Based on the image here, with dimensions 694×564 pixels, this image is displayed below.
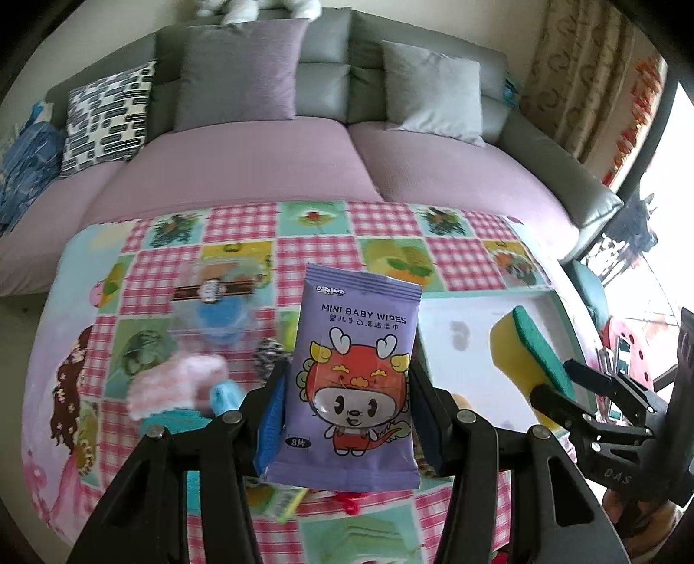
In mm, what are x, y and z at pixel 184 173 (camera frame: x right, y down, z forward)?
(-376, -292, 487)

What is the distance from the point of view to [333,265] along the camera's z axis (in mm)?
377

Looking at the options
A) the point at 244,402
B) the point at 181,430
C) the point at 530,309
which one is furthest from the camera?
the point at 530,309

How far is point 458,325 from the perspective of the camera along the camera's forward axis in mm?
341

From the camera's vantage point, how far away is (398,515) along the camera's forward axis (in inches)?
8.02

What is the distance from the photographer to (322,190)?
1.621 feet

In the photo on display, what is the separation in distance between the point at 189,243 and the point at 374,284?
0.362 m

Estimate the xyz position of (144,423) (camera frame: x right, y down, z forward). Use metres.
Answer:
(-0.163, 0.101, 0.152)

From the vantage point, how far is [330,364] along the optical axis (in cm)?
10.7

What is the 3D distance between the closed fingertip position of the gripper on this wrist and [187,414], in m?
0.144

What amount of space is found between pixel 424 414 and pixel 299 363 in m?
0.053

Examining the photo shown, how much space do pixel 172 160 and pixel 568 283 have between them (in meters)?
1.008

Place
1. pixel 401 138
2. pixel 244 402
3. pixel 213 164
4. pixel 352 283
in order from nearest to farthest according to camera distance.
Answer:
1. pixel 244 402
2. pixel 352 283
3. pixel 213 164
4. pixel 401 138

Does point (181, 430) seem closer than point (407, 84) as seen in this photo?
Yes

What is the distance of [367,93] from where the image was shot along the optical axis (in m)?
0.763

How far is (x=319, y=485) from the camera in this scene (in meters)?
0.085

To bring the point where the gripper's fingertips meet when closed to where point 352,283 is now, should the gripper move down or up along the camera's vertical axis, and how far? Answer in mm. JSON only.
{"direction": "up", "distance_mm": 42}

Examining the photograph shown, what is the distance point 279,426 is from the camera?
0.298ft

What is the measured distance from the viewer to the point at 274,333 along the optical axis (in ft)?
1.014

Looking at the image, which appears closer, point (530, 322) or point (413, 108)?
point (530, 322)

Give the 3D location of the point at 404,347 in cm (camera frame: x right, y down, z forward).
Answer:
(2.6, 2.1, 11.5)

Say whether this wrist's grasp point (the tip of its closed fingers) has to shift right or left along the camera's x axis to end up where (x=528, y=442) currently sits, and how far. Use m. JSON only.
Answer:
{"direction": "right", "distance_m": 0.058}

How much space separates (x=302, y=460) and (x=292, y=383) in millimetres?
32

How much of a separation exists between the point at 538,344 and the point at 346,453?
144 millimetres

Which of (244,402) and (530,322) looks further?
(530,322)

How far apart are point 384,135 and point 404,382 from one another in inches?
33.12

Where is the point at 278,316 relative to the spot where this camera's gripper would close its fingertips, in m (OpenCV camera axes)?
(-0.084, -0.013, 0.192)
